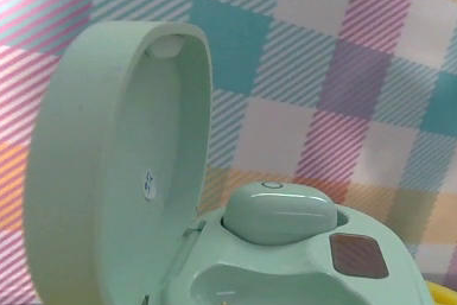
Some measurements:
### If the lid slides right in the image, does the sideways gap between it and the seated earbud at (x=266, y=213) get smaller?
yes

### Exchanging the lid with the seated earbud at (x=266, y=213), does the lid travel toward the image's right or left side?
right

